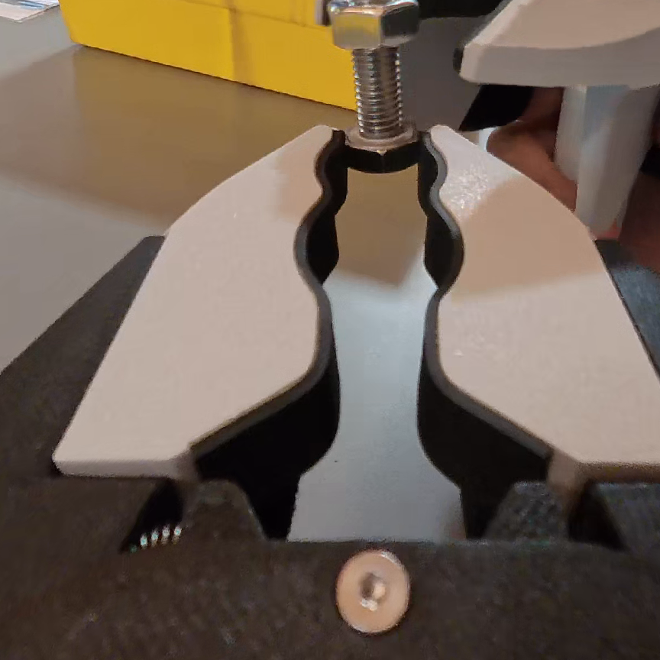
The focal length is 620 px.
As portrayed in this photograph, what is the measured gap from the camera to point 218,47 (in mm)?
363

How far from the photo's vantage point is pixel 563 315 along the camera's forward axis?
0.080 metres

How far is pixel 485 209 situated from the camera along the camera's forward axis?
9.5cm

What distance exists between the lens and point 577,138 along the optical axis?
6.06 inches

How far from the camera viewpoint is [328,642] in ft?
0.181

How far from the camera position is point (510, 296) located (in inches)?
3.25

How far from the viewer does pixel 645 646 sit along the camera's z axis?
0.053m

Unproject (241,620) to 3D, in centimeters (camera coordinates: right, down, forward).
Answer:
(-0.6, 2.1, 5.7)

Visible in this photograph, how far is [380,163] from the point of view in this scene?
0.122 metres

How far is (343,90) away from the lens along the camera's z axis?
35.1cm
